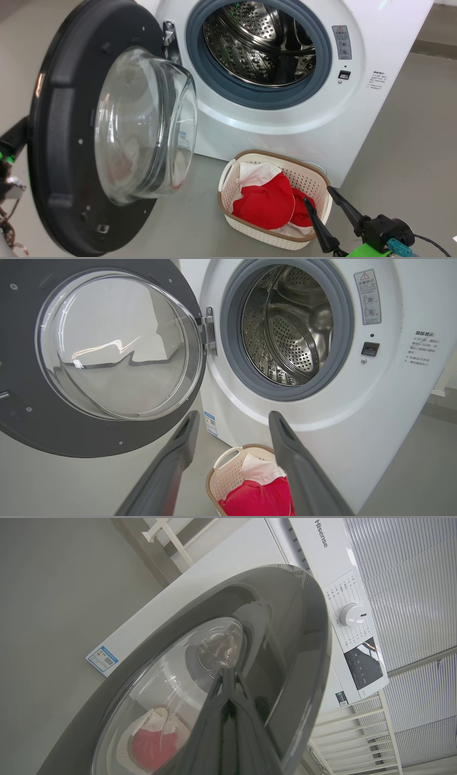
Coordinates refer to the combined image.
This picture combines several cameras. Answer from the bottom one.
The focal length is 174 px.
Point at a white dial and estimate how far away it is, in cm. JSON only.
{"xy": [351, 614], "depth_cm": 39.2}
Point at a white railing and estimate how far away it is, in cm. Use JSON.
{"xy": [357, 721], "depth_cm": 159.7}
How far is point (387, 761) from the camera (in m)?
1.704
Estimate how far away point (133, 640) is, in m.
0.510
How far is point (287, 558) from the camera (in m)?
0.361
